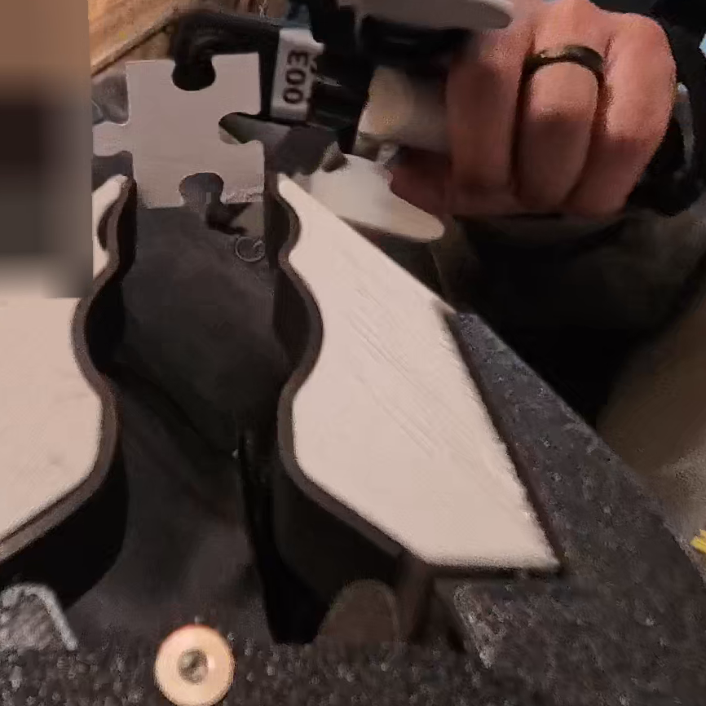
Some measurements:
- I'd like the distance from the camera to pixel (25, 423).
[A] 0.10 m
[B] 0.07 m
- [B] 0.07 m
- camera to pixel (325, 275) distance pls
[A] 0.06 m
[B] 0.18 m
[C] 0.10 m
[D] 0.03 m
- [C] 0.10 m
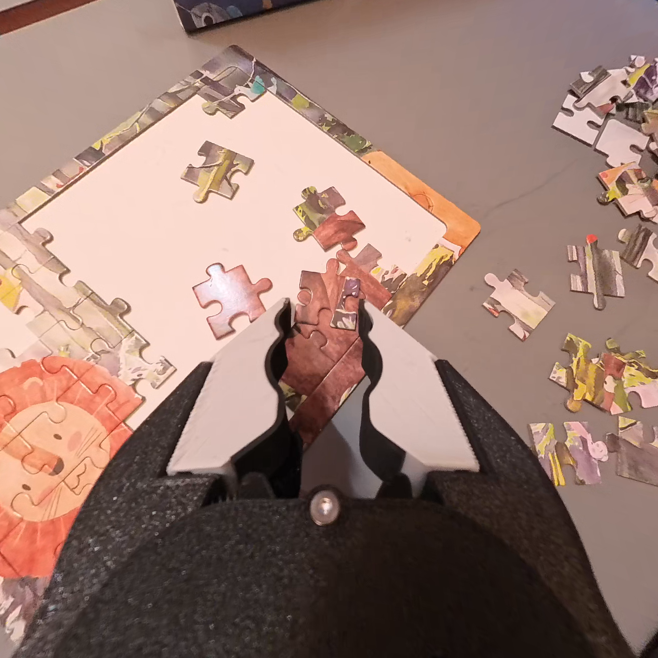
- I'd like the distance from the camera to pixel (238, 5).
[A] 0.28 m
[B] 0.19 m
- [B] 0.19 m
- camera to pixel (608, 24) distance pls
[A] 0.13 m
[B] 0.23 m
- [B] 0.23 m
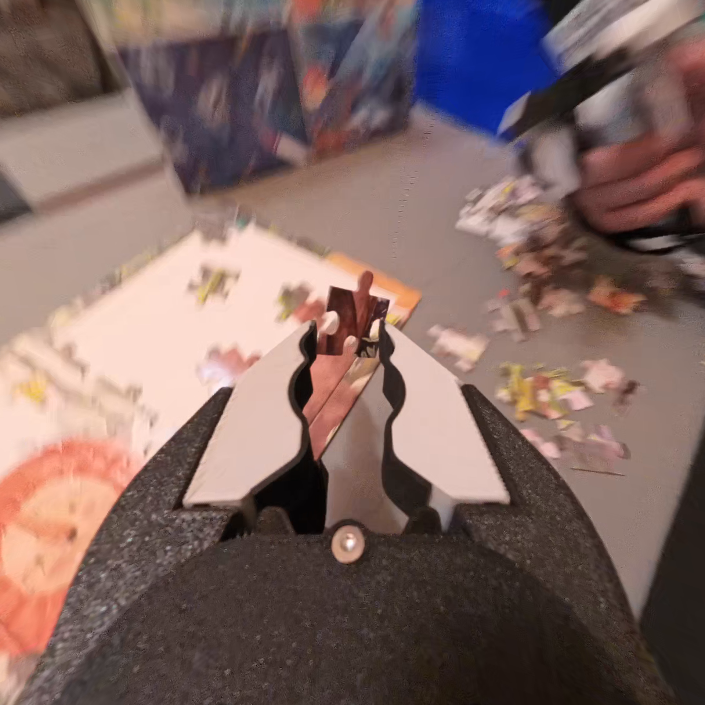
- I'd like the distance from the camera to pixel (101, 664).
[A] 0.04 m
[B] 0.02 m
- [A] 0.04 m
- camera to pixel (27, 41) distance pls
[A] 2.06 m
[B] 7.24 m
[C] 3.86 m
[D] 1.10 m
- [A] 2.06 m
